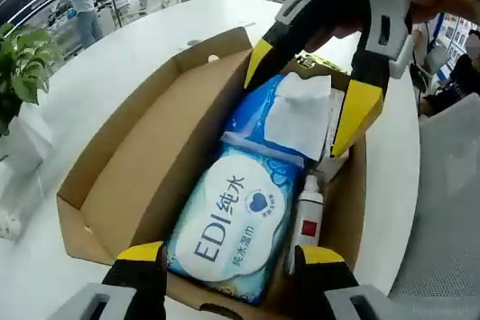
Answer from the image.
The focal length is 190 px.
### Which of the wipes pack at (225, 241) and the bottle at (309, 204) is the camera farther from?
The bottle is further.

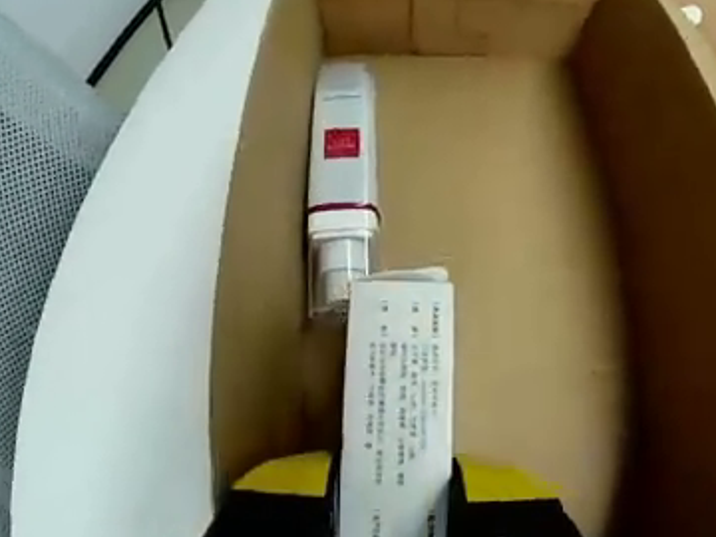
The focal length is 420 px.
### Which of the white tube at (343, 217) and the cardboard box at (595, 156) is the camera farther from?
The cardboard box is further.

